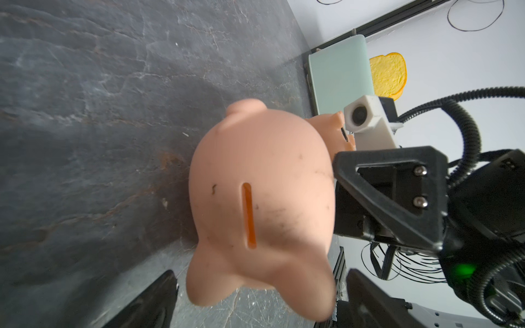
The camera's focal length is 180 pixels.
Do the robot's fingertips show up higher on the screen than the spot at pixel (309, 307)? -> yes
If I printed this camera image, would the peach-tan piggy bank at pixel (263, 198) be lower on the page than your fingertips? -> no
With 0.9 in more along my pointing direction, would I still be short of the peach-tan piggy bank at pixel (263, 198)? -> no
